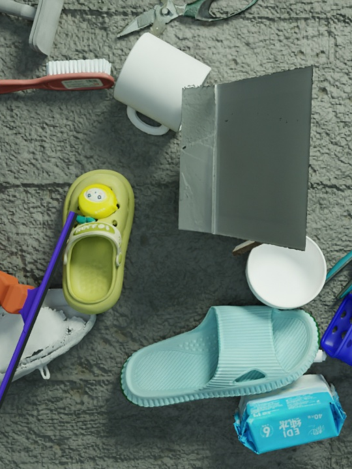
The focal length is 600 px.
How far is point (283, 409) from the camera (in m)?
0.760
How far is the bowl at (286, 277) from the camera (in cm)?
79.8
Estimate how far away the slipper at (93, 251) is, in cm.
75.9
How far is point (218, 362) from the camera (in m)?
0.751
